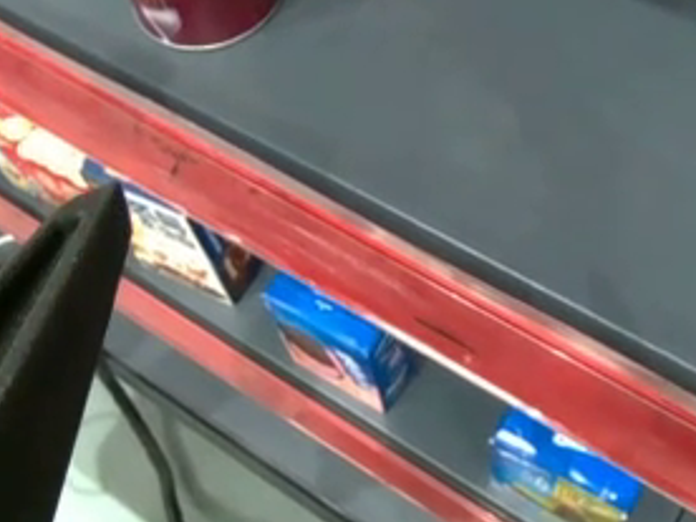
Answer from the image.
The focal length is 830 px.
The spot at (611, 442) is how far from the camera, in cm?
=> 28.5 centimetres
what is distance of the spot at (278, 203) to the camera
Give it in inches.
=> 12.8 inches
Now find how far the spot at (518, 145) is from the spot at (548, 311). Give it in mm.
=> 67 millimetres
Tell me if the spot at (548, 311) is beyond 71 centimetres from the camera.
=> no
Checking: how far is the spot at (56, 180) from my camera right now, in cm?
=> 76.4 centimetres
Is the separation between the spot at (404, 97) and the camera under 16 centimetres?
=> no
